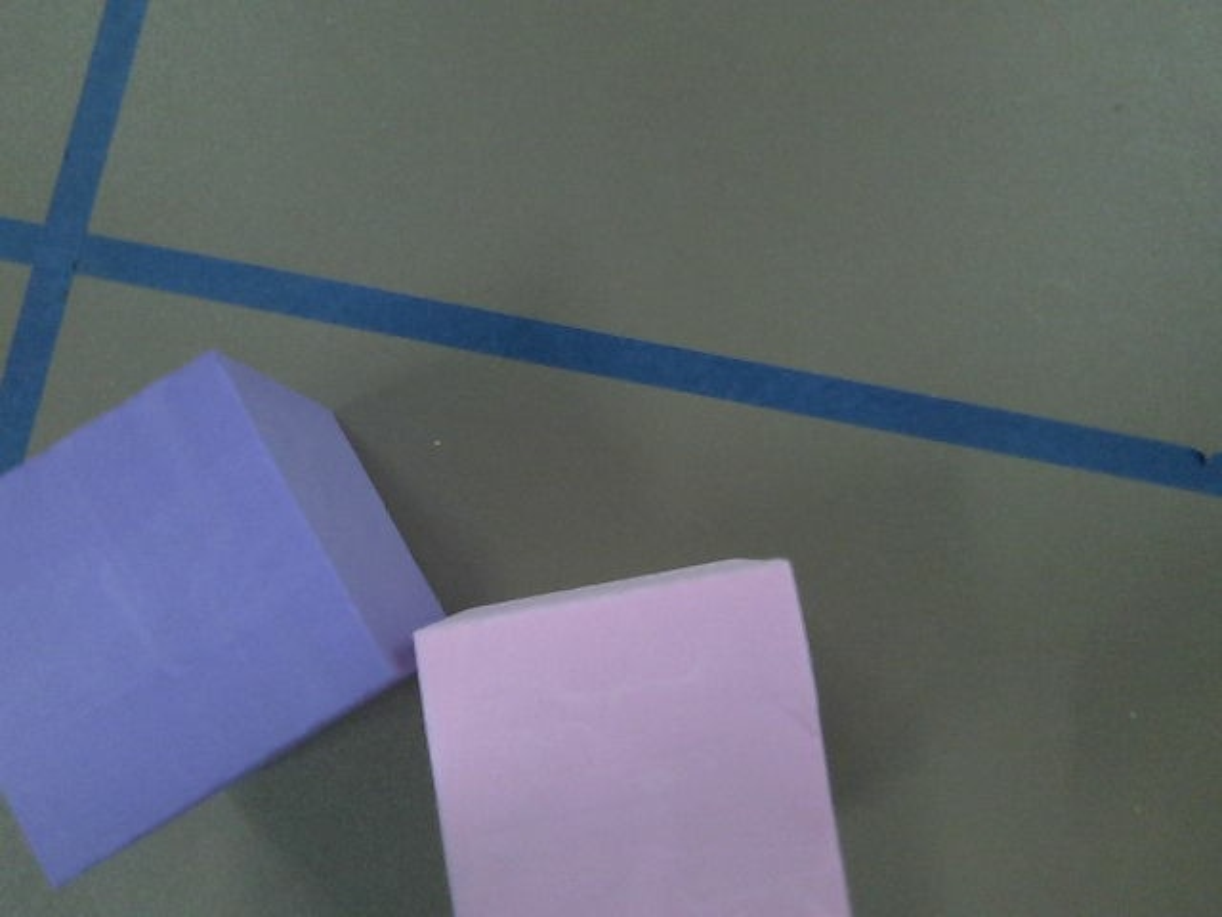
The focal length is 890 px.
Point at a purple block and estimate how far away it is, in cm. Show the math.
Location: (214, 587)
Edges: (66, 440), (260, 762)
Span in pixels = √((260 - 66)² + (762 - 440)²) = 376 px
True span ≈ 6.0 cm
Distance = focal length × true span / span in pixels = 890 × 6.0 / 376 = 14.2 cm
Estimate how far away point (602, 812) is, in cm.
13.2
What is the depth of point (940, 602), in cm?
20.0
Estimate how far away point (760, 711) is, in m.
0.134
